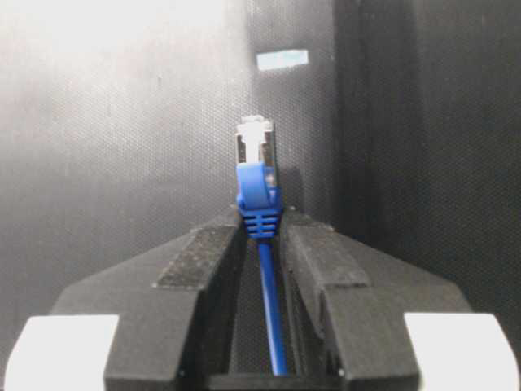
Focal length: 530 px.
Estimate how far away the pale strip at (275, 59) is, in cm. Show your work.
Actual size ≈ 1.7 cm
Edges: (257, 62), (307, 56)
Apparent size = sqrt((307 - 257)^2 + (62 - 56)^2) = 50 px
Depth = focal length * actual size / apparent size = 530 * 1.7 / 50 = 18.0 cm
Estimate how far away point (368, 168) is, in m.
0.173
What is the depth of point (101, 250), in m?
0.180
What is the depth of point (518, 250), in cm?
16.3
